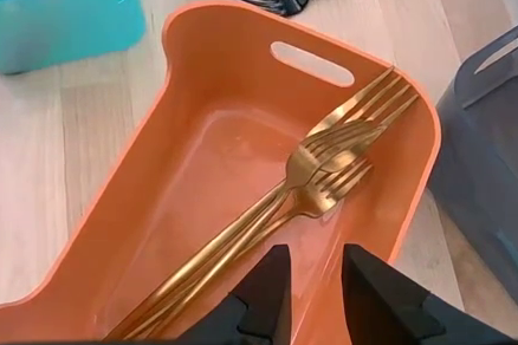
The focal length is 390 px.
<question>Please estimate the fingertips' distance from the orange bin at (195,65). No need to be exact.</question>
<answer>16 centimetres</answer>
